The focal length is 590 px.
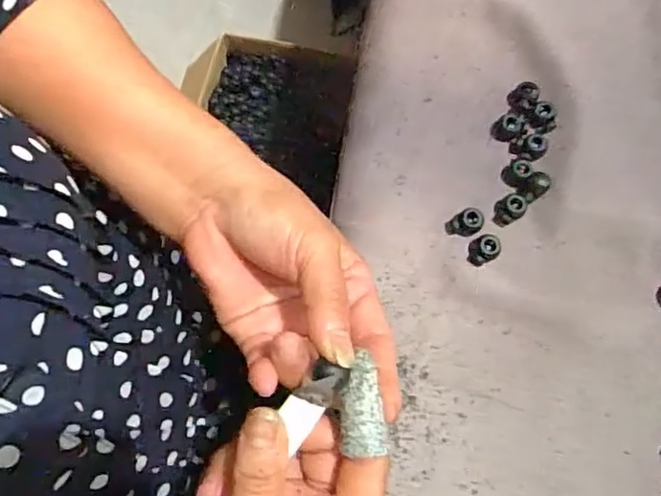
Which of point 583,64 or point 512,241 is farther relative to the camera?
point 583,64

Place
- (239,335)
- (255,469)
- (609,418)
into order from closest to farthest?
(255,469) → (239,335) → (609,418)

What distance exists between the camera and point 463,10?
407mm

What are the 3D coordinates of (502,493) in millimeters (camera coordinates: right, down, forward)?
(93, 133, 322)

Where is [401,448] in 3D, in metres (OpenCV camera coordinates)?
(0.039, 0.111, 0.328)

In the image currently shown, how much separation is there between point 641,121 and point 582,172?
56 mm

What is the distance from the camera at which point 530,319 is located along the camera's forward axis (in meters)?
0.345

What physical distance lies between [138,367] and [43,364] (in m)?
0.086

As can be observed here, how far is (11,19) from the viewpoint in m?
0.290

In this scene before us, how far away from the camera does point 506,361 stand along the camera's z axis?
1.117 feet

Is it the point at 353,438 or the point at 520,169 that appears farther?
the point at 520,169

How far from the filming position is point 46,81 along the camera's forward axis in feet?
0.967

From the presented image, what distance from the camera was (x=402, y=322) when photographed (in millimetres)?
346

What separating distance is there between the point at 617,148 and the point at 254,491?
299mm

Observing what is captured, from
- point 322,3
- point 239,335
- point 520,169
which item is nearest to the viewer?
point 239,335

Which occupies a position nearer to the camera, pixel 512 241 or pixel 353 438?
pixel 353 438

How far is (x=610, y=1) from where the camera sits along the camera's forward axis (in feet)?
1.350

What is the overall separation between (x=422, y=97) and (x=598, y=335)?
181mm

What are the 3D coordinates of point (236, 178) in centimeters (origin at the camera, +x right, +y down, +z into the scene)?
(-4.5, -3.3, 28.5)

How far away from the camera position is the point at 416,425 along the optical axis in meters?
0.331

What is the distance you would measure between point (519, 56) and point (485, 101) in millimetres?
42

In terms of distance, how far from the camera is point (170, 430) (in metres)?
0.317

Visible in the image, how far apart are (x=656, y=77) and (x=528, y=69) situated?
0.283 feet
